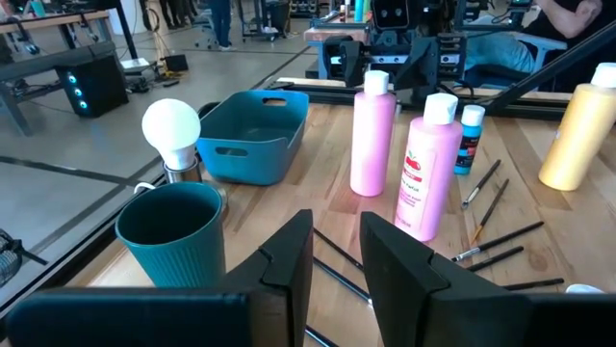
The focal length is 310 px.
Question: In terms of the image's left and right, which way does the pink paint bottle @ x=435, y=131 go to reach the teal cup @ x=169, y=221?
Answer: left

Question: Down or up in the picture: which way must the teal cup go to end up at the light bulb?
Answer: up

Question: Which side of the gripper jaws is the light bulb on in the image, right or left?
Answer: left

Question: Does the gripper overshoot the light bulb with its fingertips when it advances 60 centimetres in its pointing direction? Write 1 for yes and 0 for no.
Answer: 1

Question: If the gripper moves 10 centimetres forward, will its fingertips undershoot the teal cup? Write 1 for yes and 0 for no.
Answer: 1

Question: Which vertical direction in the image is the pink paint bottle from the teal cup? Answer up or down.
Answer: up

